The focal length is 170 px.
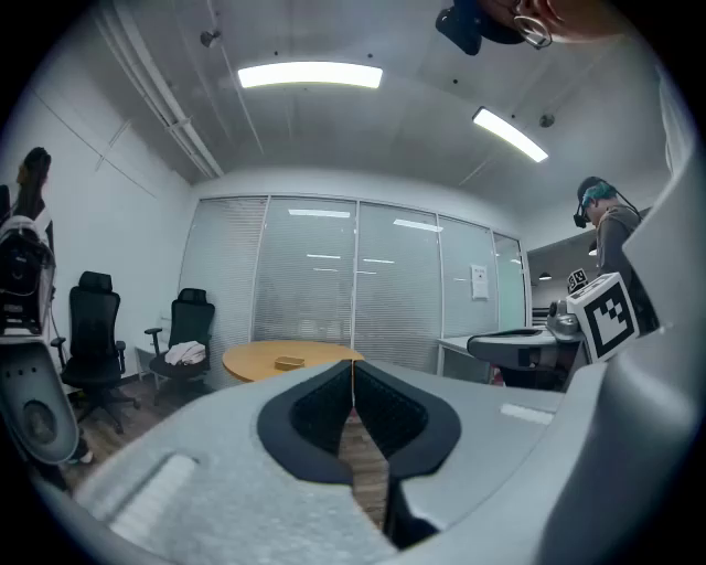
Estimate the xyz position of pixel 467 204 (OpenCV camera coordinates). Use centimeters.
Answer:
(188.6, -123.3, 229.0)

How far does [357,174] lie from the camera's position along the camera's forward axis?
2.065m

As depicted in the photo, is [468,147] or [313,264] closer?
[313,264]

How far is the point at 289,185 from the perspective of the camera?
1908mm

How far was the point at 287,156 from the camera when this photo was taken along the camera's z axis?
1.973 metres

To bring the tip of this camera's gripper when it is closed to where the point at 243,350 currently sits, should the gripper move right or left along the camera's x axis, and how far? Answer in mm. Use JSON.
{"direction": "left", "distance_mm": 809}

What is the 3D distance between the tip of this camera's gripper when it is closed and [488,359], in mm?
156

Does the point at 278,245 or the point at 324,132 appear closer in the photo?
the point at 278,245

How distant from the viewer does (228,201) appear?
1.767 metres

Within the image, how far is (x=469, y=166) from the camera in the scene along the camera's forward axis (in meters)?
2.333

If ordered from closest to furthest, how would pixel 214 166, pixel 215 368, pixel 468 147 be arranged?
pixel 215 368 → pixel 214 166 → pixel 468 147

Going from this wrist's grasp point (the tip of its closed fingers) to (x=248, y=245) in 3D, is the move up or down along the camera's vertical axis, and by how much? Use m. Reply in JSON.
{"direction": "up", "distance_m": 0.448}

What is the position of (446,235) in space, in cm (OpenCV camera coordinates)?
(130.0, -61.0, 209.6)

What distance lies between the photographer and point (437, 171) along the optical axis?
2280mm

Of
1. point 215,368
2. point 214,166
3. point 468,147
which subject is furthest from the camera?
point 468,147

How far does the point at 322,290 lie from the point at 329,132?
247.2 cm

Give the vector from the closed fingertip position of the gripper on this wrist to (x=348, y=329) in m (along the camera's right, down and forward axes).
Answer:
(-0.057, 0.484, 1.630)

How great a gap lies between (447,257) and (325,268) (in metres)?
1.584

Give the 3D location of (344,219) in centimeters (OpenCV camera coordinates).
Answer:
(-9.4, -72.7, 192.9)

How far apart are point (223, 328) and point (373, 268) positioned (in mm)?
1843

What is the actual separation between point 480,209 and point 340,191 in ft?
7.829

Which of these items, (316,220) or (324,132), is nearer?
(316,220)

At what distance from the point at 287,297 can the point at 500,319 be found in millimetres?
3049

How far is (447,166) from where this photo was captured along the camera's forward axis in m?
2.332

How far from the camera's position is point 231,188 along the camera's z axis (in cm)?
179.6

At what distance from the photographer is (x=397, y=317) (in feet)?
5.981

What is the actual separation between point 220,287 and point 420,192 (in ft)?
9.567
